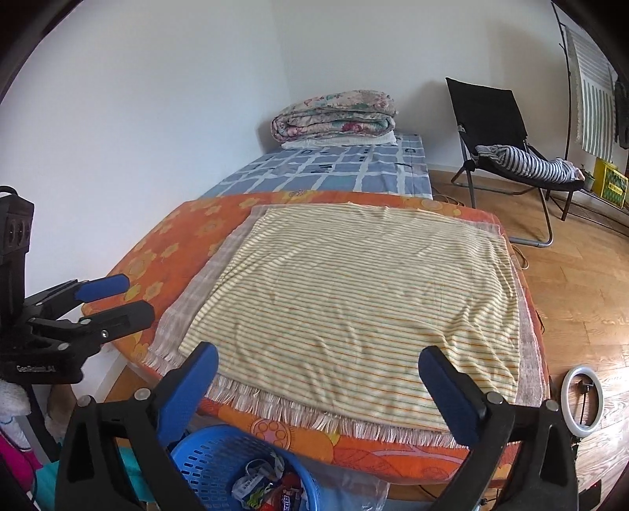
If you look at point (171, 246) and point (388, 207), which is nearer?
point (388, 207)

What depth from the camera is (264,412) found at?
0.267 meters

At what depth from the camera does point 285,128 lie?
126.3cm

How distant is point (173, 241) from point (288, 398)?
0.622 meters

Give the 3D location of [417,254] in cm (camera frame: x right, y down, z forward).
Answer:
(19.1, -3.5, 43.0)

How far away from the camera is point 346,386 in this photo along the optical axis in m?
0.276

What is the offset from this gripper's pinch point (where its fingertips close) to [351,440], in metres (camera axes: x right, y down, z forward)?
(0.040, 0.157, 0.100)

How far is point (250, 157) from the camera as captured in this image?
4.339 ft

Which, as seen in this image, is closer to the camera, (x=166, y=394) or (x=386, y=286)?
(x=166, y=394)

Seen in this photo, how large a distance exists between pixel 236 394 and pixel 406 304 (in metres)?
0.282

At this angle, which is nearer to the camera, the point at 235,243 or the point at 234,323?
the point at 234,323

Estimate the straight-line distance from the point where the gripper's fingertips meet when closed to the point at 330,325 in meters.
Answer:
0.222

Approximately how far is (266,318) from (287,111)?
1295mm

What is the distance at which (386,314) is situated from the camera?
0.344m

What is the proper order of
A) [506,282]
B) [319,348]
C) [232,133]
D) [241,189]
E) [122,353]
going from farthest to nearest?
[232,133]
[241,189]
[122,353]
[506,282]
[319,348]

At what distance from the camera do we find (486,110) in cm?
97.5

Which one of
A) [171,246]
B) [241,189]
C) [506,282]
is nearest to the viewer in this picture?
[506,282]

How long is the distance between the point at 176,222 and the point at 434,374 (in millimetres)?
931

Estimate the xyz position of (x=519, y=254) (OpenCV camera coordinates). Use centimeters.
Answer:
(94.4, -8.7, 83.1)

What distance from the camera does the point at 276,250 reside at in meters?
0.496

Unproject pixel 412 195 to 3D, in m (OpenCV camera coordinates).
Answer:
(0.295, -0.237, 0.670)

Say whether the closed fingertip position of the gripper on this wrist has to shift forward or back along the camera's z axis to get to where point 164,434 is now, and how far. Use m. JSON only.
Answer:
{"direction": "back", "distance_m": 0.072}

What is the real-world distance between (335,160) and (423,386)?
1031 millimetres

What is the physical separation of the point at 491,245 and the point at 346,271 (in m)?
0.335

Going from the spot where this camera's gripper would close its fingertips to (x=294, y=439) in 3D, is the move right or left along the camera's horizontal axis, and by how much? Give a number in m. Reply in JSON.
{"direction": "left", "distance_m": 0.028}

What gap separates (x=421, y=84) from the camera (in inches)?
47.85

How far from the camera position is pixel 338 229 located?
0.521m
